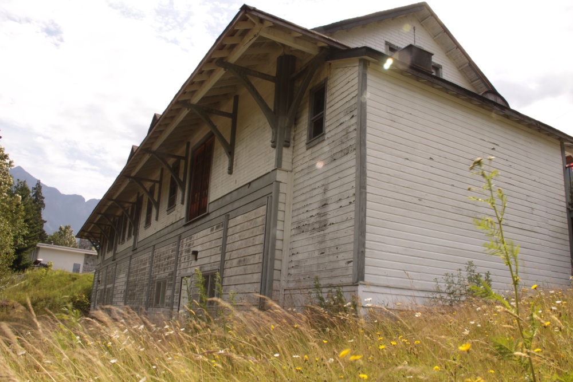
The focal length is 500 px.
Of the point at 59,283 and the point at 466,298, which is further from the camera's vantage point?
the point at 59,283

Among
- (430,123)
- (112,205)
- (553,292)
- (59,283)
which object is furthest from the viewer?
(59,283)

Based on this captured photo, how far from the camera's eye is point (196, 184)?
15.8 meters

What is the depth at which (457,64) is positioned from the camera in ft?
48.0

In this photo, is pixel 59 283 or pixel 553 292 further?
pixel 59 283

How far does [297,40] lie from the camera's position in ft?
31.2

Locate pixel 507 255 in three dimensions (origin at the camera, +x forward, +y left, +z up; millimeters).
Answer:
(2336, -1041, -305)

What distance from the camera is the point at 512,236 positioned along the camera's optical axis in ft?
35.9

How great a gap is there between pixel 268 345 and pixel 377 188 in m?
4.46

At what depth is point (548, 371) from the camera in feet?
12.1

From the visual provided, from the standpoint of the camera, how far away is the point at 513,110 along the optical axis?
11562 millimetres

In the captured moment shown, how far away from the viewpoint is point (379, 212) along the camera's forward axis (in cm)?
893

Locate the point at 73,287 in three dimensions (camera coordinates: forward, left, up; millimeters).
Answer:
(36625, 15776, -7115)

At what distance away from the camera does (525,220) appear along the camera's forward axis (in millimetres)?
11352

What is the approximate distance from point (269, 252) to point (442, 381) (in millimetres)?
6794

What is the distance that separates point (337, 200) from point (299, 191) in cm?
146

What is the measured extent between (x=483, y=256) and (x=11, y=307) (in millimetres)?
22772

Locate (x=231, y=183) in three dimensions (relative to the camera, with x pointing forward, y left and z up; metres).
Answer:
(13.00, 1.44, 0.20)

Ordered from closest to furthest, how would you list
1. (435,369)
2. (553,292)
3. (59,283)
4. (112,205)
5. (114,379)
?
1. (435,369)
2. (114,379)
3. (553,292)
4. (112,205)
5. (59,283)

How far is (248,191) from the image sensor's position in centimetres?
1179

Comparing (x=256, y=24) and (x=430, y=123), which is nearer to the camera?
(x=256, y=24)

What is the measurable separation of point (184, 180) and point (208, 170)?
2234mm

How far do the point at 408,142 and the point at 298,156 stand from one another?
7.78ft
